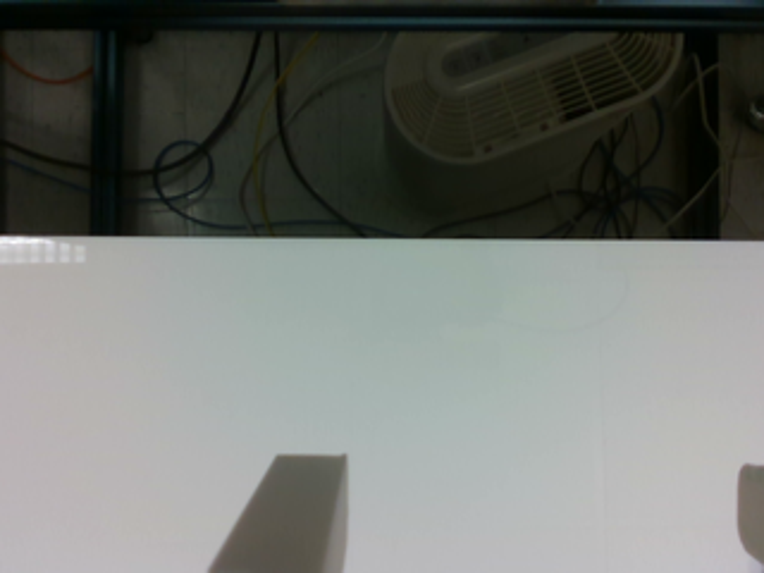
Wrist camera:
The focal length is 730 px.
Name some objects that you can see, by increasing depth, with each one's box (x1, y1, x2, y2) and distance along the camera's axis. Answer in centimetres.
white air purifier: [384, 33, 683, 212], 102.9 cm
black cable: [554, 129, 626, 239], 146.3 cm
blue cable: [594, 98, 680, 236], 146.7 cm
black cable: [275, 31, 365, 236], 147.1 cm
black cable: [609, 119, 633, 239], 147.1 cm
yellow cable: [253, 33, 320, 236], 147.7 cm
black cable: [0, 31, 263, 177], 148.4 cm
white cable: [241, 31, 389, 234], 148.4 cm

